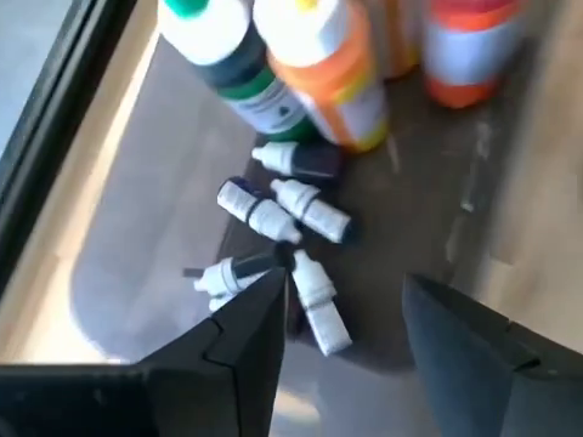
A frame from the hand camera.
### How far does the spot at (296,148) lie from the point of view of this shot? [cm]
From where the picture was taken, the spot at (296,148) is about 18 centimeters away.

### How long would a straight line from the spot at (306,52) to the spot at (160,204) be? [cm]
Measured point to point, the spot at (306,52) and the spot at (160,204) are 14 centimeters apart.

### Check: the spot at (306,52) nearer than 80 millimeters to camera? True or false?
false

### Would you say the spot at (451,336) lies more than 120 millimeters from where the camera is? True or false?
false

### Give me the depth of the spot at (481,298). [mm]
The spot at (481,298) is at a depth of 167 millimeters.

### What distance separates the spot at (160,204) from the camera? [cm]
In this image, the depth of the spot at (160,204) is roughly 23 centimeters.

